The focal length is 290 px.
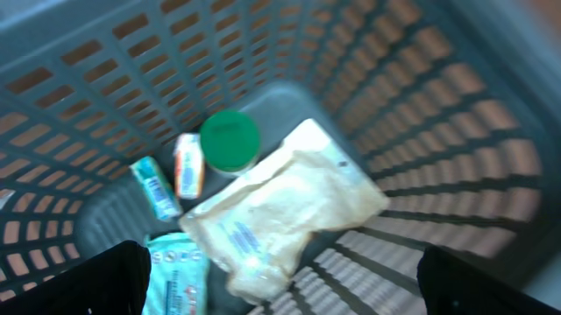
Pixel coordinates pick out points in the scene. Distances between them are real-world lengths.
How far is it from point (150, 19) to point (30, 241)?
252 millimetres

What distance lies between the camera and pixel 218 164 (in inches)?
11.98

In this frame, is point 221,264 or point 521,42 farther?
point 221,264

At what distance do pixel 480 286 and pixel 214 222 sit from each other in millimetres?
315

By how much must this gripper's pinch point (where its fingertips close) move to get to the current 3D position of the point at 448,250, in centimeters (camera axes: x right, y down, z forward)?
(12.7, 3.6, 11.9)

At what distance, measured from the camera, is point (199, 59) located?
27.0 centimetres

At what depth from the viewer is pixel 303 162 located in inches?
14.52

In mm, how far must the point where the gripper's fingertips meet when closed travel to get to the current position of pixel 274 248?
254

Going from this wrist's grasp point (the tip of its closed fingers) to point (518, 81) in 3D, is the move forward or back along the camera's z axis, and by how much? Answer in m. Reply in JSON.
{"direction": "forward", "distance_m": 0.082}

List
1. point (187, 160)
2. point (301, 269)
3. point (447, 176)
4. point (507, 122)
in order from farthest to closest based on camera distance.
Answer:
point (301, 269), point (187, 160), point (447, 176), point (507, 122)

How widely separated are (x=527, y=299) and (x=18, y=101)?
0.271 m

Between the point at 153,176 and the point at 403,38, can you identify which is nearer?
the point at 403,38

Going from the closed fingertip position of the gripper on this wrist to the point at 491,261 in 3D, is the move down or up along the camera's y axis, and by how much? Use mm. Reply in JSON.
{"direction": "down", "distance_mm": 31}

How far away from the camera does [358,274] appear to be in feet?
0.884

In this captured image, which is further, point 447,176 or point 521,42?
point 447,176

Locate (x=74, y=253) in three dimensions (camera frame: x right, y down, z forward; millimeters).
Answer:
(-244, 112, 331)

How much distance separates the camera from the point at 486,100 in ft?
0.661

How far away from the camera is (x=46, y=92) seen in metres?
0.195

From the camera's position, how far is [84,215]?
353 mm

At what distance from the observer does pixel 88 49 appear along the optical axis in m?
0.189

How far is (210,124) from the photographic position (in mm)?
311

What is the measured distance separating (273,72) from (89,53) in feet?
0.755

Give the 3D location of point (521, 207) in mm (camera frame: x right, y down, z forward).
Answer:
(162, 33, 190)

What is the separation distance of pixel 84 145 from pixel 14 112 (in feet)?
0.258

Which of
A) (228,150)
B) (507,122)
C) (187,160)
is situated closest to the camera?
(507,122)

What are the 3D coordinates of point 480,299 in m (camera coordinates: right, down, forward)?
(0.048, 0.034, 0.068)

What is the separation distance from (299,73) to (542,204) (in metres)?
0.293
